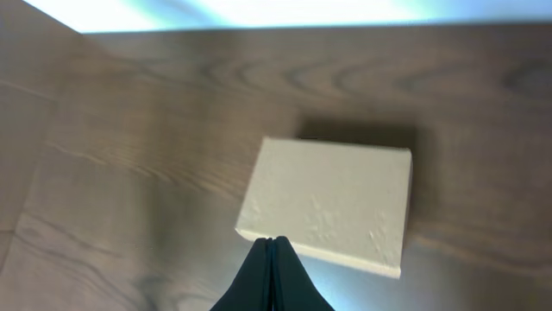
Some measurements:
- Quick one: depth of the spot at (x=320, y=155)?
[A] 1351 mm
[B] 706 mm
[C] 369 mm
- C
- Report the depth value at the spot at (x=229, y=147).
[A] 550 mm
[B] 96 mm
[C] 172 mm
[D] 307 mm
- A
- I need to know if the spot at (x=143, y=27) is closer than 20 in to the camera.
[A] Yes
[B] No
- B
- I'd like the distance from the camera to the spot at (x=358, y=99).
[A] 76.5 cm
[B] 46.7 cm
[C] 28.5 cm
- B
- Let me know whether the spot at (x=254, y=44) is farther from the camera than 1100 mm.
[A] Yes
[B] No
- B
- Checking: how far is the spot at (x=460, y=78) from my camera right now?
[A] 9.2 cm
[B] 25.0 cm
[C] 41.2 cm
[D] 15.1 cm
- C
